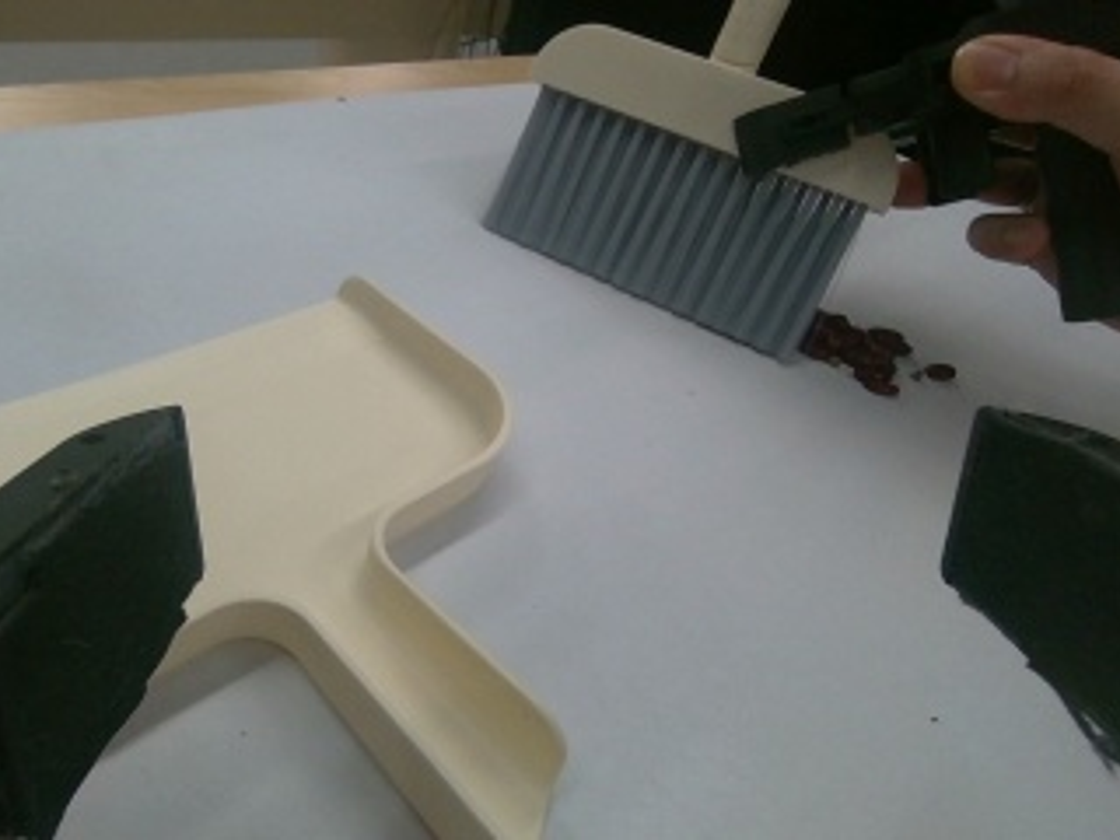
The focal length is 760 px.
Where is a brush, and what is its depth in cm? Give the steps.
Position in the image: (631, 201)
Edge pixels: (533, 72), (860, 217)
Apparent size = sqrt((860 - 533)**2 + (217 - 72)**2) = 358 px
True size ~ 14.9 cm
Depth = focal length * true size / apparent size = 760 * 14.9 / 358 = 31.6 cm
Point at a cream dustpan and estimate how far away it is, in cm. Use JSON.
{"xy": [348, 418], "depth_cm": 23.7}
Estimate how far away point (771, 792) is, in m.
0.17
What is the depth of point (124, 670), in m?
0.08
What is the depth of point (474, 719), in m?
0.17
